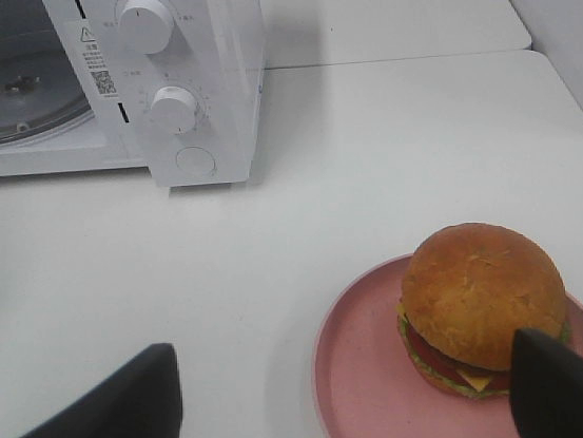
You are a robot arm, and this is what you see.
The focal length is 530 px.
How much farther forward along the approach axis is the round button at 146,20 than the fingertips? That'd be 32.5cm.
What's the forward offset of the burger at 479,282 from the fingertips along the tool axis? Roughly 18.5cm.
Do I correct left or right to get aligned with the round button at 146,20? Hmm, left.
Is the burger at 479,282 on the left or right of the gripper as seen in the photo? Right, I think.
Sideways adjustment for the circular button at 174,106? Looks like 13.2cm to the left.
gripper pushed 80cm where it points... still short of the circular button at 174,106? No.
